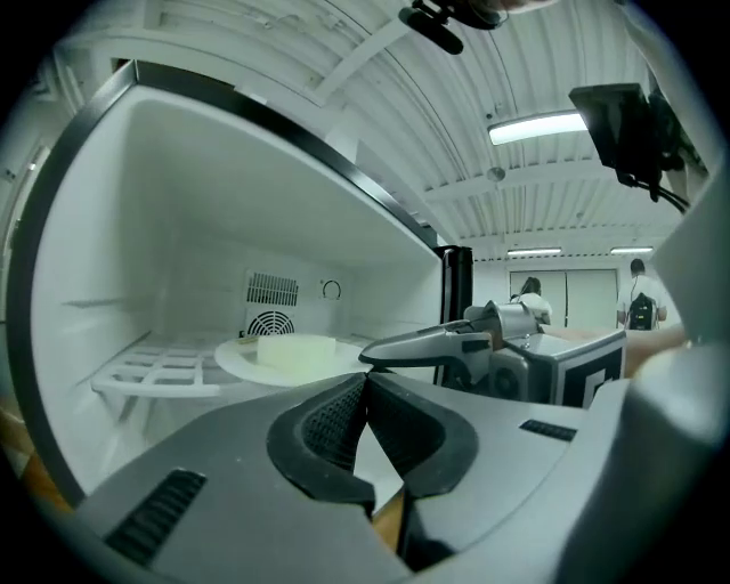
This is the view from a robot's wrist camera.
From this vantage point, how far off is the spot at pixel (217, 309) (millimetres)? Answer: ~210 millimetres
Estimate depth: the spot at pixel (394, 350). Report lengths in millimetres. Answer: ~143 millimetres
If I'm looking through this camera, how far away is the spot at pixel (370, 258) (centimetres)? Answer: ~30.6 centimetres
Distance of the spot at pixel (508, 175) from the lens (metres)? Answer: ~1.922 metres
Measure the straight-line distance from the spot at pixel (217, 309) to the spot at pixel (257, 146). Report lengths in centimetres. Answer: ~23.6 centimetres
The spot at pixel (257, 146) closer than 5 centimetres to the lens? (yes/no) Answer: no
